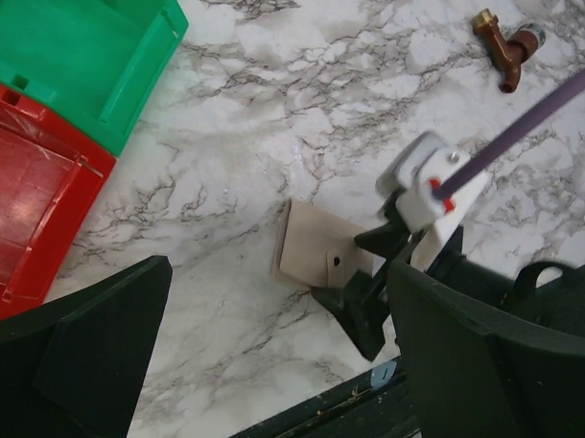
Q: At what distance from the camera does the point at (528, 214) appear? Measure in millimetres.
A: 519
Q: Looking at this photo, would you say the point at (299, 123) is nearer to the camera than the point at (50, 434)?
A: no
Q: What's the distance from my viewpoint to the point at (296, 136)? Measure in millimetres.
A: 363
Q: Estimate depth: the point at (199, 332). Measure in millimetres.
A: 314
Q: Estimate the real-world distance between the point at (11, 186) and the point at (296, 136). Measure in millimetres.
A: 233
